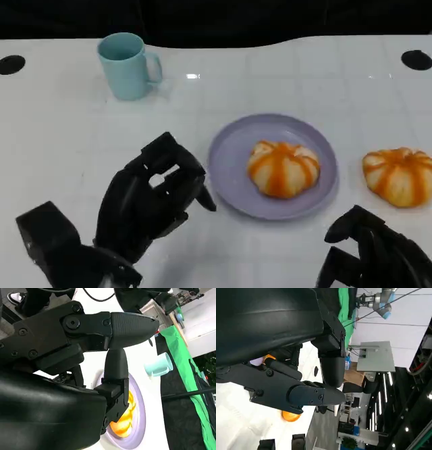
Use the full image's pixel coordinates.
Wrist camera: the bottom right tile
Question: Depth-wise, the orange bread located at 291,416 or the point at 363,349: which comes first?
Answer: orange bread located at 291,416

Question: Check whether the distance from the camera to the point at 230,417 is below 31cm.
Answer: Yes.

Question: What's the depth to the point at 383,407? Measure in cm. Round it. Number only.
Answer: 531

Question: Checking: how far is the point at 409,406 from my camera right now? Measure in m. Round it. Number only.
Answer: 3.46

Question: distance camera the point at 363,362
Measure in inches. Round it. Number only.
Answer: 53

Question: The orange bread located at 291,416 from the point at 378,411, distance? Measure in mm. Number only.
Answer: 5836

